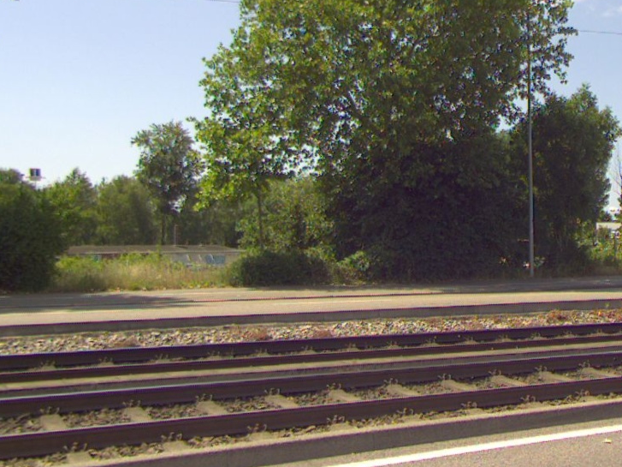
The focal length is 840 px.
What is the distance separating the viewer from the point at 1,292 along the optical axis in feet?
71.3

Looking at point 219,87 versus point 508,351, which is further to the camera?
point 219,87

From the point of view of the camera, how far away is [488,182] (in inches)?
1302

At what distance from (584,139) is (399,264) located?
9190 mm

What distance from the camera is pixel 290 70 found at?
2752cm

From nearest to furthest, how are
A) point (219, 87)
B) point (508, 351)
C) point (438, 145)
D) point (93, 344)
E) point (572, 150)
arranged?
point (508, 351) < point (93, 344) < point (219, 87) < point (438, 145) < point (572, 150)

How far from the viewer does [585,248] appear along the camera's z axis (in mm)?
33662

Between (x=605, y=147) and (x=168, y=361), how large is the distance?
26.4m

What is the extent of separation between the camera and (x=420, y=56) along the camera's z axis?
29.1 meters

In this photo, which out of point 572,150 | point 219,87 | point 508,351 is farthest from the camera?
point 572,150

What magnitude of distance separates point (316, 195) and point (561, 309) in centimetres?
1933

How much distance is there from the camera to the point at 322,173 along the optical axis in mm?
31956

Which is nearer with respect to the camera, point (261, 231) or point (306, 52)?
point (306, 52)

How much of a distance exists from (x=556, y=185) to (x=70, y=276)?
18866 millimetres

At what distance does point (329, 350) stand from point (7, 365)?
3.75 metres

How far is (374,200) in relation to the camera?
31.3 meters

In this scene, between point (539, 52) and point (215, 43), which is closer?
point (215, 43)

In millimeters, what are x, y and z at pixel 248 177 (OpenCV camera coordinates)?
(-1947, -1769, 28241)

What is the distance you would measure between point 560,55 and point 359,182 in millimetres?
8568

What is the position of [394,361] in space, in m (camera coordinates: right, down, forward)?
(0.99, 1.41, 9.70)

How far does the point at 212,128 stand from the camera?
26.8m

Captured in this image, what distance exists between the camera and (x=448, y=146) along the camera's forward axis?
96.6ft

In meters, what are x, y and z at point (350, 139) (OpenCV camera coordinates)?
(1.44, -3.12, 29.03)
